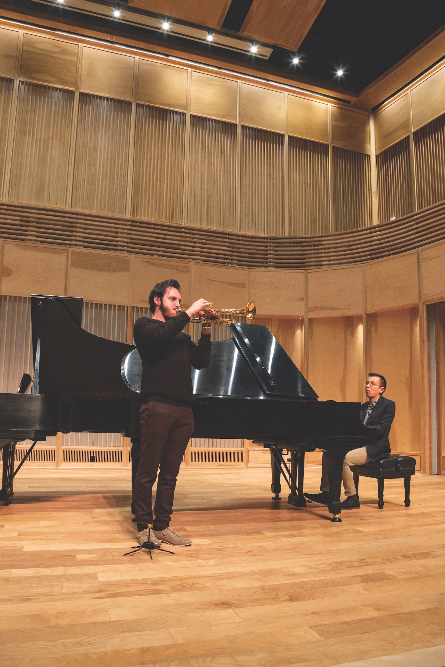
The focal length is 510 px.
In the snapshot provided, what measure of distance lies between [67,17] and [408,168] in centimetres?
572

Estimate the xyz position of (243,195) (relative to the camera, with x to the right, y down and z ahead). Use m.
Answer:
(0.35, -2.27, 8.37)

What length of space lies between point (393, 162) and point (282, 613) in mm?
8380

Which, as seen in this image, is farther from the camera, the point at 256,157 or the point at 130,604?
the point at 256,157

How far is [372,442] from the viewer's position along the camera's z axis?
12.1 feet

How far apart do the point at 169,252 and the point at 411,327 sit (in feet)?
12.0

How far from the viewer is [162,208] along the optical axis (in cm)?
791

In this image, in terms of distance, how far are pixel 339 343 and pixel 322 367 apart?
456mm

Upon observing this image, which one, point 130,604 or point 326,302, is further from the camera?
point 326,302

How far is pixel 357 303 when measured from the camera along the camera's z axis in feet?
25.2

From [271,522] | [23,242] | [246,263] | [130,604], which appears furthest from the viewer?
[246,263]

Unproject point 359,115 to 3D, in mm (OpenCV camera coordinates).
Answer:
(2467, -3935, 9175)

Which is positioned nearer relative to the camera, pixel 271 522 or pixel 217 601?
pixel 217 601

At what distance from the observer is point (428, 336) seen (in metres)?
6.88

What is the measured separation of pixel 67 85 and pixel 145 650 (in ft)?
26.0

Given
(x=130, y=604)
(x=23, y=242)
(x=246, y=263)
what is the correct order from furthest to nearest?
(x=246, y=263) → (x=23, y=242) → (x=130, y=604)

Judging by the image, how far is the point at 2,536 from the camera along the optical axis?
113 inches

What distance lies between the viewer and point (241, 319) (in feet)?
26.1

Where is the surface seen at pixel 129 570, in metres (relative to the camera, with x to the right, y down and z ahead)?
(-0.42, 1.07, 2.30)

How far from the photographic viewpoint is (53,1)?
23.1ft

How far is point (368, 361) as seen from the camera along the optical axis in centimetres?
757

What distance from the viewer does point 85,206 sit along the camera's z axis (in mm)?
7531

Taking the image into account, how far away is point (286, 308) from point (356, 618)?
630cm
